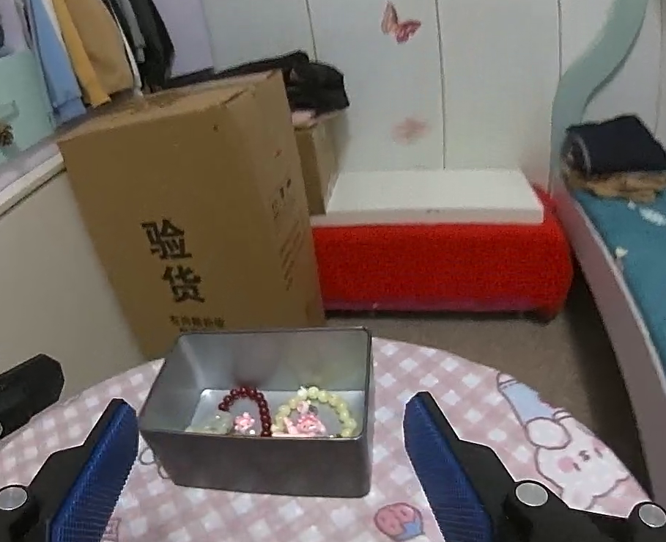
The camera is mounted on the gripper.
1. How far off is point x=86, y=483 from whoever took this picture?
7.3 cm
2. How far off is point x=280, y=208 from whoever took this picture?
97.8 cm
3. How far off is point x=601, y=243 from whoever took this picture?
102.8 cm
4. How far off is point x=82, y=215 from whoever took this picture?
95.8 cm
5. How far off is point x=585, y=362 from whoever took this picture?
121.8 cm
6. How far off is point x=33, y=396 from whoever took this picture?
12.4 cm
